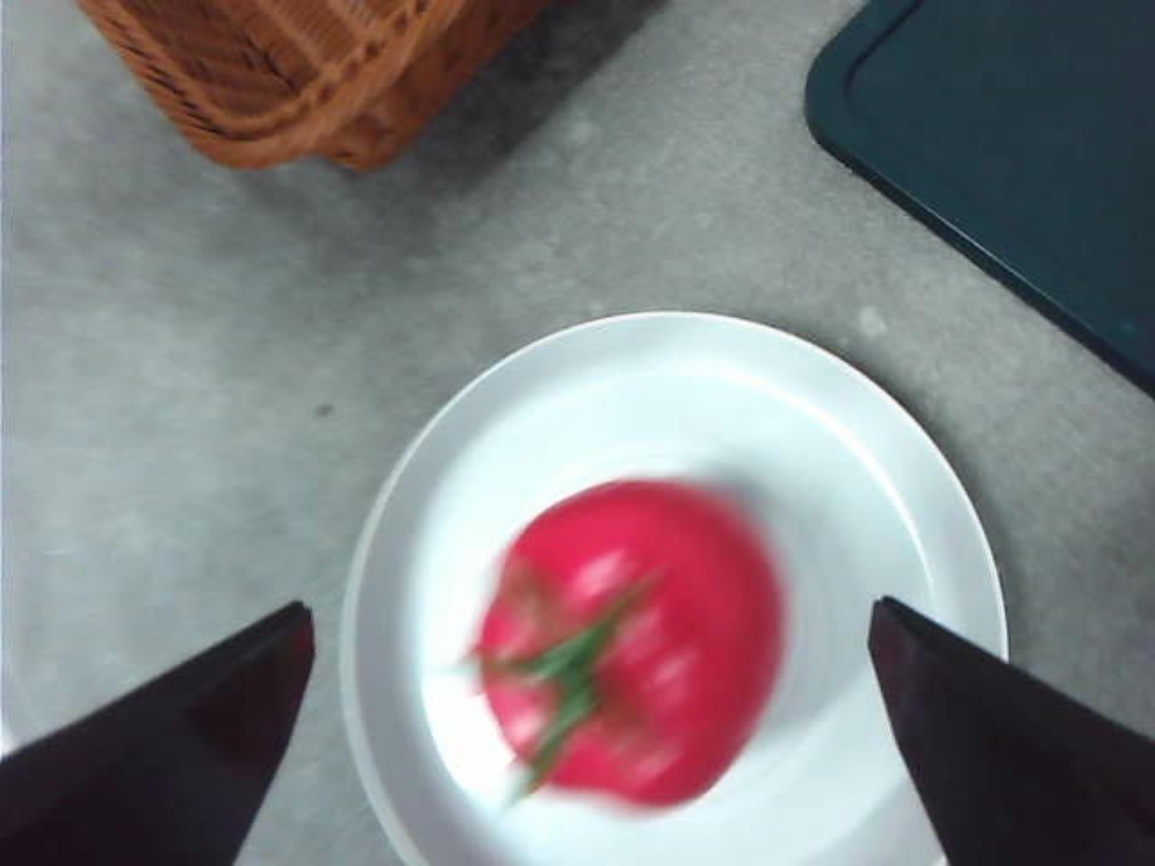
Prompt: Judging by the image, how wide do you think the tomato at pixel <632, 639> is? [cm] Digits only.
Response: 7.3

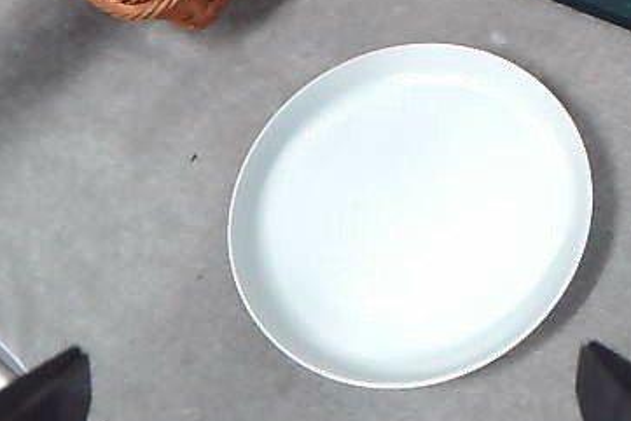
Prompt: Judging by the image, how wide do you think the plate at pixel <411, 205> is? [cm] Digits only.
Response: 18.4

